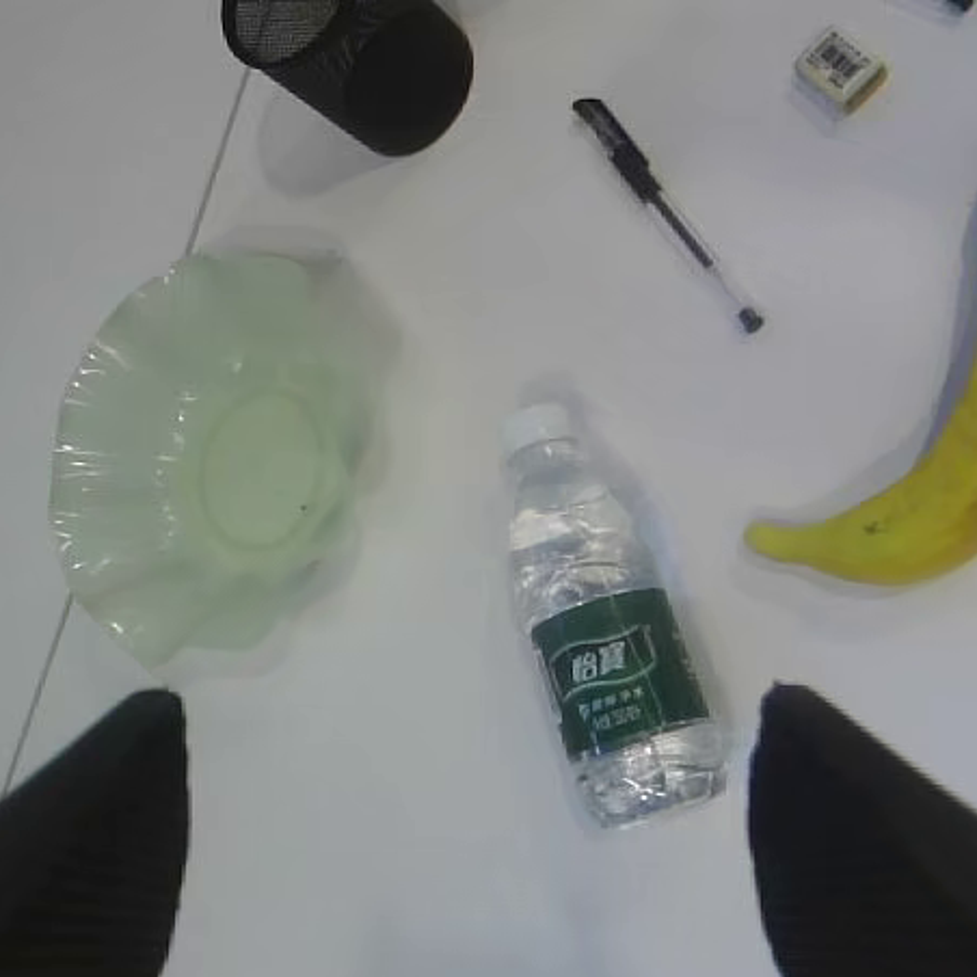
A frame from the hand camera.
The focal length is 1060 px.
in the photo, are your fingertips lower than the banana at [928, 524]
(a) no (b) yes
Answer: (b) yes
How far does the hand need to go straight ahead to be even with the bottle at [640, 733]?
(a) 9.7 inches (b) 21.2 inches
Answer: (a) 9.7 inches
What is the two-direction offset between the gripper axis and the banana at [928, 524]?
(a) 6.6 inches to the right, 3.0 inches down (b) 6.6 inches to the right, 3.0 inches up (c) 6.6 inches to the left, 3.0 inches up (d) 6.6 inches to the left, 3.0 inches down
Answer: (a) 6.6 inches to the right, 3.0 inches down
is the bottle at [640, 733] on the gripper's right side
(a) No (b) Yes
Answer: (b) Yes
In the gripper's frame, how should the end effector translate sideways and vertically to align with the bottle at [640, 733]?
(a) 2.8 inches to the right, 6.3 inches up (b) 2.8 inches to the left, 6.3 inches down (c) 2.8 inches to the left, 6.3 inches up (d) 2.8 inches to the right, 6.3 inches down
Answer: (d) 2.8 inches to the right, 6.3 inches down
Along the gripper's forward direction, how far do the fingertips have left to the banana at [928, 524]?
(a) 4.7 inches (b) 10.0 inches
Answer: (b) 10.0 inches
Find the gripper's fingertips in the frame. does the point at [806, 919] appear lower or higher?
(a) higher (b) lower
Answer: (b) lower
